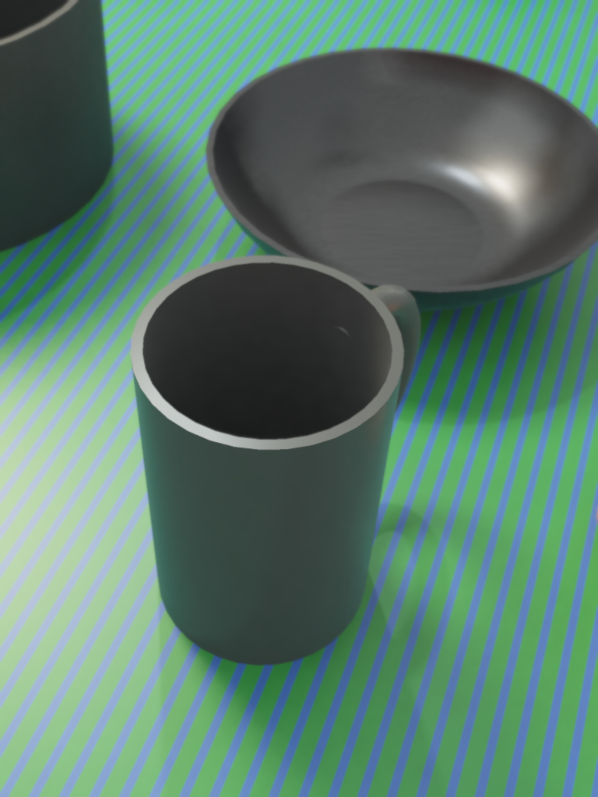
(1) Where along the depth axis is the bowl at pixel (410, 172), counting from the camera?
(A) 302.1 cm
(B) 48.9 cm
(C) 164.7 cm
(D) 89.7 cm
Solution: (B)
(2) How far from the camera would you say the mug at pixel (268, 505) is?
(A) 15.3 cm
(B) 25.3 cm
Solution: (B)
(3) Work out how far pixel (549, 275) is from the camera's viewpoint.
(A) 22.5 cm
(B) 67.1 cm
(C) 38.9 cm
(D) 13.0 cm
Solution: (C)
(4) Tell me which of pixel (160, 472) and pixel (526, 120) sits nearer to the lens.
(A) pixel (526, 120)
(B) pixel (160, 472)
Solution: (B)
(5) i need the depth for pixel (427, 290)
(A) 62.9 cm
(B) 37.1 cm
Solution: (B)
